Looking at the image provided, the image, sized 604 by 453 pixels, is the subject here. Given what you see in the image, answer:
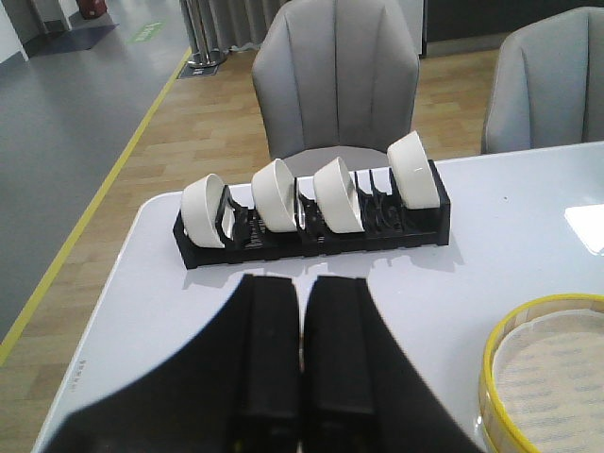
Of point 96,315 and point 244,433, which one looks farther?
point 96,315

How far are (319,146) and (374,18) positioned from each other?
0.430m

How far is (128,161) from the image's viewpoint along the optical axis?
8.895 feet

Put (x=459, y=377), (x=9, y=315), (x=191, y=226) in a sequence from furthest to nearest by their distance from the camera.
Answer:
(x=9, y=315) > (x=191, y=226) > (x=459, y=377)

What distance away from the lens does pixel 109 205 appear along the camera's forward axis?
2.365 metres

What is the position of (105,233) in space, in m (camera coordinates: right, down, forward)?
(-0.919, 0.131, 2.164)

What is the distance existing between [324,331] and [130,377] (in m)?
0.553

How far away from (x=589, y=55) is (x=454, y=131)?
5.369 feet

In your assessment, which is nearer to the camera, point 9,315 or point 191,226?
point 191,226

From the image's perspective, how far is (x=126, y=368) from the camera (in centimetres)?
57.7

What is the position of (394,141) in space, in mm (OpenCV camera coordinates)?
(275, -194, 1398)

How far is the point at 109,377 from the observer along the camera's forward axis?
1.875ft

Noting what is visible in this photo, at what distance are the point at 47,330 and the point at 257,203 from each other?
4.729 ft

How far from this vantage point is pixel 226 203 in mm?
753

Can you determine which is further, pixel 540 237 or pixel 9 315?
pixel 9 315

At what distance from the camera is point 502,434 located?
41.4cm

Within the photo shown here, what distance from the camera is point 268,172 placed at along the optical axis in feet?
2.236

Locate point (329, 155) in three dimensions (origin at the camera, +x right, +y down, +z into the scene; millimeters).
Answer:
(88, -164, 1503)

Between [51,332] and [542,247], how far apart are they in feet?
5.548

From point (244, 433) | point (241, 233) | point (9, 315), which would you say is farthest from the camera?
point (9, 315)

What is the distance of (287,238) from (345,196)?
12.5 cm

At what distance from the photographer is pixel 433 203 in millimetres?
653

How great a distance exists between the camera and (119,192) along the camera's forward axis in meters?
2.444
